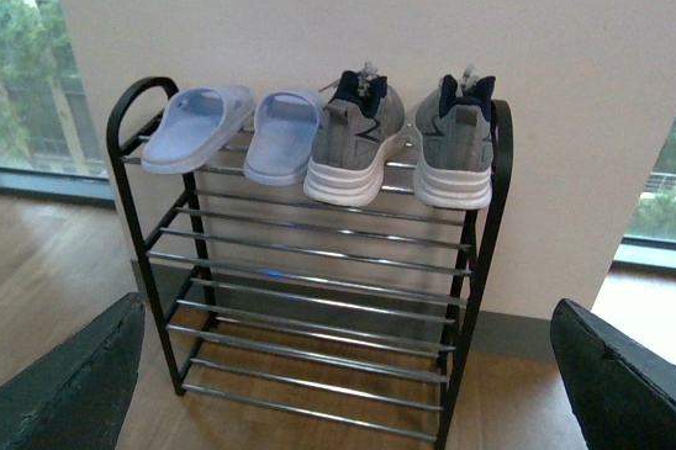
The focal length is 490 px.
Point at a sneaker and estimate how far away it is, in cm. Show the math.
Location: (359, 133)
Edges: (340, 205), (378, 75)
Apparent size = √((378 − 340)² + (205 − 75)²) = 135 px
Real size ≈ 15.2 cm
Depth = focal length × real size ÷ apparent size = 490 × 15.2 ÷ 135 = 55.2 cm
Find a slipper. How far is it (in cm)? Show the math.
Location: (202, 117)
Edges: (148, 171), (233, 85)
Apparent size = √((233 − 148)² + (171 − 85)²) = 121 px
Real size ≈ 15.1 cm
Depth = focal length × real size ÷ apparent size = 490 × 15.1 ÷ 121 = 61.1 cm
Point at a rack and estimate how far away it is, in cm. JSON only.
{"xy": [355, 329], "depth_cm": 96.7}
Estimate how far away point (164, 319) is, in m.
0.849
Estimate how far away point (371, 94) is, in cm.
54.0
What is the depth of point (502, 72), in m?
0.641
